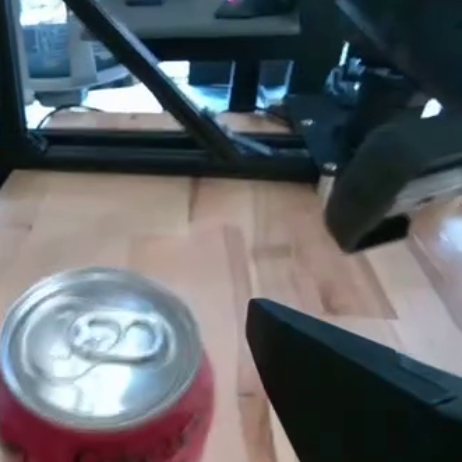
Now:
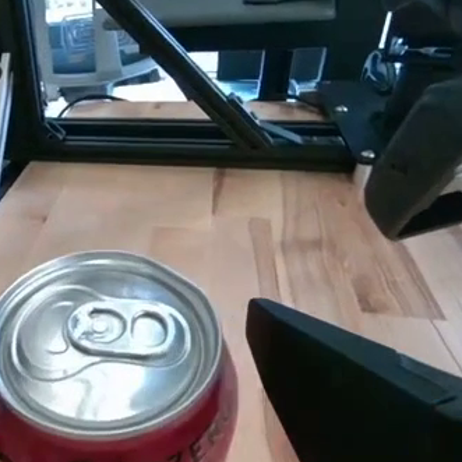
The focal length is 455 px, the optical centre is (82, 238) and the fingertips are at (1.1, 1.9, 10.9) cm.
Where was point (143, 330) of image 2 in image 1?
[135, 337]
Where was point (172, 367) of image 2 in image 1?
[159, 369]
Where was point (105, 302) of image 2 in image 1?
[101, 313]
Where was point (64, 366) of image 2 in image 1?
[67, 368]
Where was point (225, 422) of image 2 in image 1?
[204, 414]
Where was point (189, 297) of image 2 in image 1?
[173, 307]
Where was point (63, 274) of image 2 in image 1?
[63, 288]
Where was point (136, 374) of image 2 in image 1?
[129, 375]
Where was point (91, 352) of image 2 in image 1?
[90, 356]
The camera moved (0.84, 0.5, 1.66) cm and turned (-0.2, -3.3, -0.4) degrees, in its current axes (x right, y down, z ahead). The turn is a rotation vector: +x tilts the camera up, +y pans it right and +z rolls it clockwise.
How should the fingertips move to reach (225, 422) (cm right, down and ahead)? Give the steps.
In image 1: (204, 414)
Lens distortion: small
Corrected for the turn = (204, 414) rotated by (0.2, 3.3, 0.4) degrees = (231, 416)
Parallax in x = 231 - 225 = 6 px, too small to triangulate
Depth ≈ 9.5 cm
Right of the camera = (x - centre x) · depth / focal length = (225 - 82) · 9.5 / 455 = 3.0 cm
Down from the camera = (y - centre y) · depth / focal length = (422 - 238) · 9.5 / 455 = 3.8 cm
Offset = (right, down, depth) - fingertips = (3.0, 3.8, 9.5) - (1.1, 1.9, 10.9) = (1.9, 1.9, -1.4) cm
Is that point where the fingertips would close? maybe
